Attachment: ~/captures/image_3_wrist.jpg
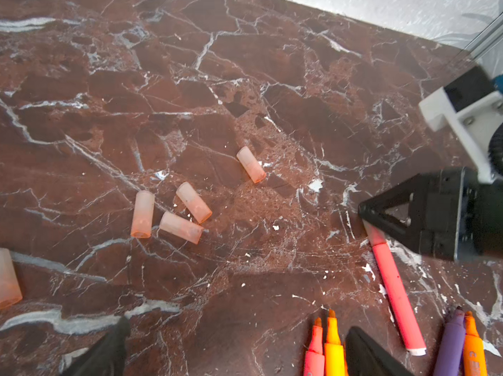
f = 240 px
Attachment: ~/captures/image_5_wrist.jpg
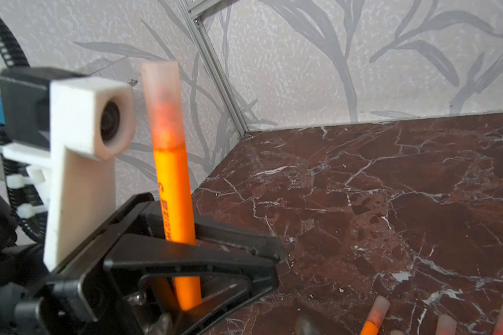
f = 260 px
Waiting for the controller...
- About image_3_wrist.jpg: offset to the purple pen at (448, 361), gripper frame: right by 20.1 centimeters, then down by 13.3 centimeters, then forward by 7.3 centimeters
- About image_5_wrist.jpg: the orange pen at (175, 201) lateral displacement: left by 2.5 centimeters
